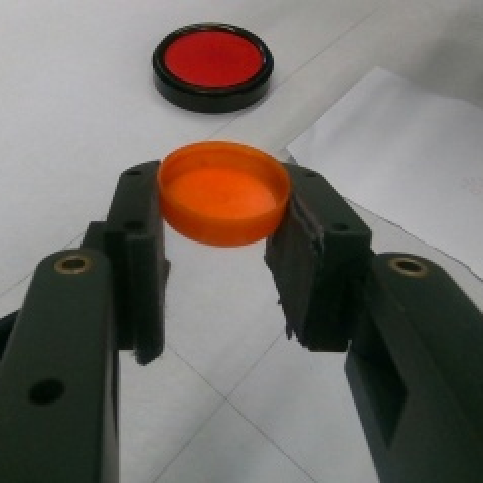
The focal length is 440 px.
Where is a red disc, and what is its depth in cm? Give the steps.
Pixel: (212, 59)
Edges: (166, 59), (262, 59)
Apparent size = 262 - 166 = 96 px
True size ~ 5.5 cm
Depth = focal length * true size / apparent size = 440 * 5.5 / 96 = 25.2 cm
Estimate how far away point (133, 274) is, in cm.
7.7
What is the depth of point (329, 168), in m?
0.217
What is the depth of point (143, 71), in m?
0.261
